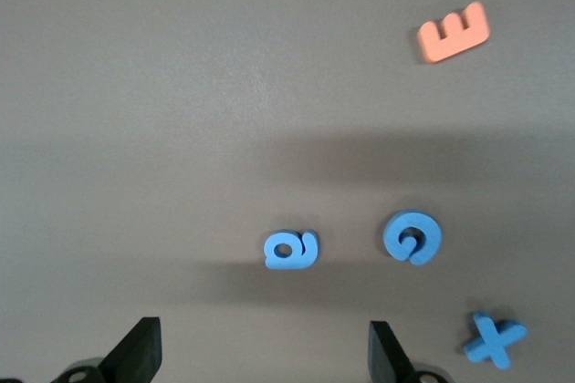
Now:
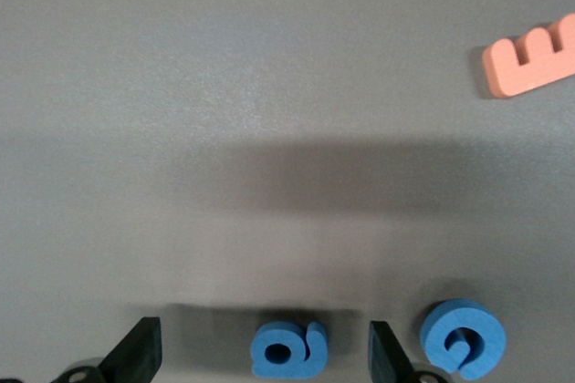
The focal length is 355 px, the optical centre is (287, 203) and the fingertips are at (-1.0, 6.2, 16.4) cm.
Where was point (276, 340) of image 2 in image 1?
[281, 241]
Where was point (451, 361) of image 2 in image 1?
[403, 252]
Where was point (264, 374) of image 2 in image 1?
[274, 265]
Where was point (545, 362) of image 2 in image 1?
[471, 252]
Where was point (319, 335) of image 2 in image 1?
[311, 236]
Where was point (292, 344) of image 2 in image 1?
[293, 243]
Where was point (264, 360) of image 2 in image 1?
[273, 256]
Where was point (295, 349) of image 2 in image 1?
[295, 247]
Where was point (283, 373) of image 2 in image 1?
[287, 263]
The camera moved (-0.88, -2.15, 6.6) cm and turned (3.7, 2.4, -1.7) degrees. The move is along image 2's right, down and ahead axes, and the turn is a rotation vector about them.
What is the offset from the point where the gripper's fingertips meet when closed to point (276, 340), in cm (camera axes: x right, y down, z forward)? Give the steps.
Same point in image 1: (281, 241)
Lens distortion: small
With the camera's turn undone = (281, 241) rotated by (-3.7, -2.4, 1.7) degrees = (265, 264)
Disparity in y = 264 − 340 = -76 px
Pixels from centre = 264 − 203 = 61 px
Depth = (focal length × move down − pixels from centre × move ahead) / disparity = (355 × (-2.15) − 61 × 6.6) / (-76) = (-763.25 − 402.6) / (-76) = -1165.85 / (-76) = 15.3 cm
Right of the camera = (x − centre x) × depth / focal length = (276 − 287) × 15.3 / 355 = -0.5 cm
Down from the camera = (y − centre y) × depth / focal length = (340 − 203) × 15.3 / 355 = 5.9 cm
Offset = (right, down, depth) − fingertips = (-0.5, 5.9, 15.3) − (-1.0, 6.2, 16.4) = (0.5, -0.3, -1.1) cm
Would closing now pinch that exact spot? yes
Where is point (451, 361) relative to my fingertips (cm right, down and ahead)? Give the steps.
Same point in image 1: (403, 252)
Lens distortion: small
With the camera's turn undone = (403, 252) rotated by (-3.7, -2.4, 1.7) degrees = (386, 278)
Disparity in y = 278 − 361 = -83 px
Pixels from centre = 278 − 203 = 75 px
Depth = (focal length × move down − pixels from centre × move ahead) / disparity = (355 × (-2.15) − 75 × 6.6) / (-83) = (-763.25 − 495) / (-83) = -1258.25 / (-83) = 15.2 cm
Right of the camera = (x − centre x) × depth / focal length = (451 − 287) × 15.2 / 355 = 7.0 cm
Down from the camera = (y − centre y) × depth / focal length = (361 − 203) × 15.2 / 355 = 6.8 cm
Offset = (right, down, depth) − fingertips = (7.0, 6.8, 15.2) − (-1.0, 6.2, 16.4) = (8.0, 0.6, -1.2) cm
Would closing now pinch that exact spot? no
